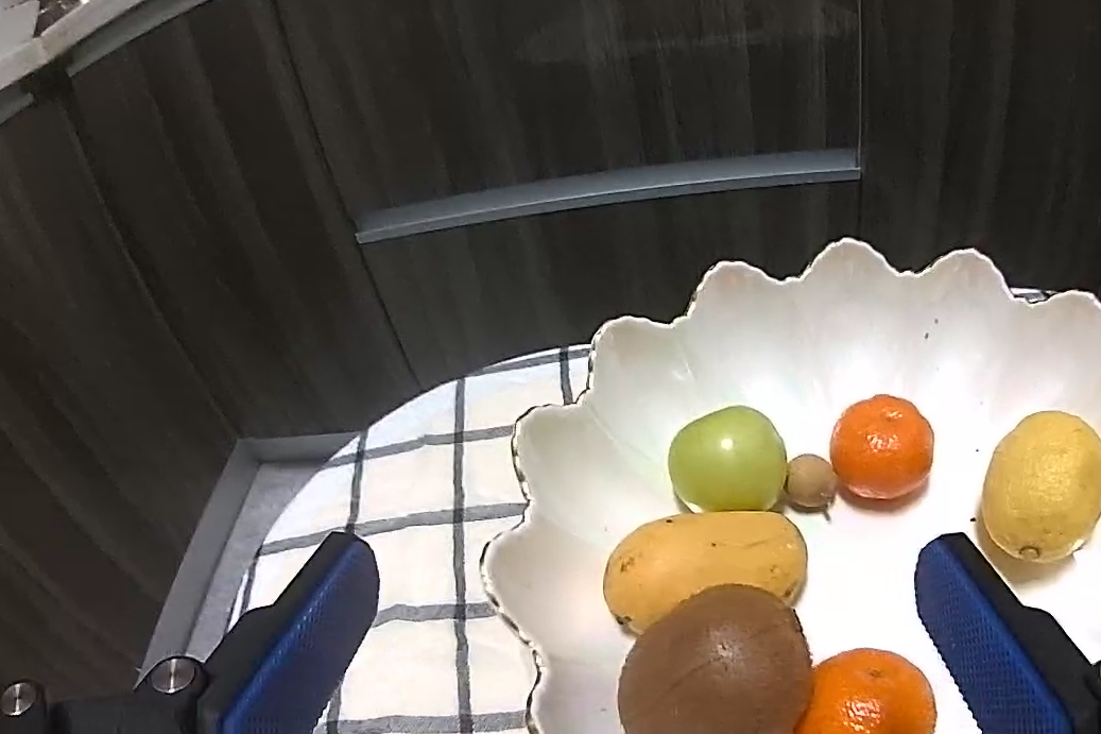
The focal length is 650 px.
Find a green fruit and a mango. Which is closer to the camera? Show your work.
Green fruit: at (727, 459), depth: about 25.0 cm
Mango: at (706, 567), depth: about 21.8 cm
Comparison: 21.8 < 25.0
Answer: mango
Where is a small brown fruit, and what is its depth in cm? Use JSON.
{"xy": [808, 480], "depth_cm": 26.2}
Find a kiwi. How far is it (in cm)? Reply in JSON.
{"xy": [717, 681], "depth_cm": 16.4}
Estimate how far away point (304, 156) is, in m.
0.65
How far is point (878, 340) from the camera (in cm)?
31.1
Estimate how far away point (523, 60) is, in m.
0.60
